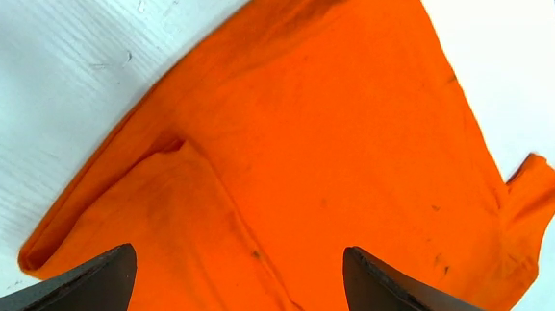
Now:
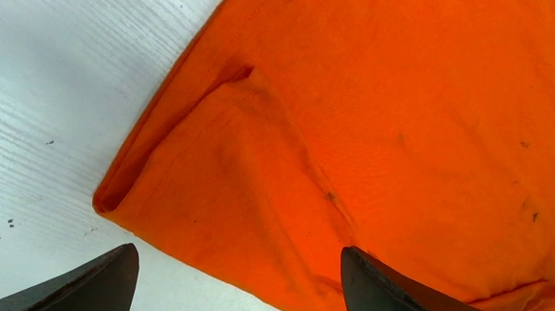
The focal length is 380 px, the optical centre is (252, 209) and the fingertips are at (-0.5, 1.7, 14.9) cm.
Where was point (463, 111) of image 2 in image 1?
[380, 180]
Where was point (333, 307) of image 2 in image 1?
out of view
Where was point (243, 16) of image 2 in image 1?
[178, 95]
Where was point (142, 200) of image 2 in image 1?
[70, 257]
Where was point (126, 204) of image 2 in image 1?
[53, 261]
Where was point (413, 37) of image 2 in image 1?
[335, 117]
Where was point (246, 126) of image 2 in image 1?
[177, 190]
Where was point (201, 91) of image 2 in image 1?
[134, 159]
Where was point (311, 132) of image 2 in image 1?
[239, 197]
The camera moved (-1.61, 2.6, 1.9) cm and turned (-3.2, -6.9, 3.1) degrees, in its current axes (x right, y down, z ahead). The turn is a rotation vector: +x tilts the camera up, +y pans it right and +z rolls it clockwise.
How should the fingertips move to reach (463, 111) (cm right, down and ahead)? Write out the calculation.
In image 1: (380, 180)
Lens distortion: small
Corrected for the turn = (380, 180) rotated by (3.2, 6.9, -3.1) degrees = (432, 148)
Parallax in y = 148 - 111 = 37 px
Pixels from centre = 148 - 209 = -61 px
Depth = (focal length × move down - pixels from centre × move ahead) / parallax = (380 × 2.6 - (-61) × 1.9) / 37 = (988 - (-115.9)) / 37 = 1103.9 / 37 = 29.8 cm
Right of the camera ≈ 16.8 cm
Down from the camera ≈ -7.8 cm
Offset = (right, down, depth) - fingertips = (16.8, -7.8, 29.8) - (-0.5, 1.7, 14.9) = (17.3, -9.5, 14.9) cm
If I closed now, would that point be between the fingertips? no
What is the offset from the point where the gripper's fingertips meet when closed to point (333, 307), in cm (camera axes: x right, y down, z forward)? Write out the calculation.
In image 1: out of view, so can't triangulate
Estimated depth ≈ 32.3 cm
Right of the camera = (x - centre x) × depth / focal length = (333 - 252) × 32.3 / 380 = 6.9 cm
Down from the camera = (y - centre y) × depth / focal length = (307 - 209) × 32.3 / 380 = 8.3 cm
Offset = (right, down, depth) - fingertips = (6.9, 8.3, 32.3) - (-0.5, 1.7, 14.9) = (7.4, 6.6, 17.4) cm
If I closed now, would that point be between the fingertips? no
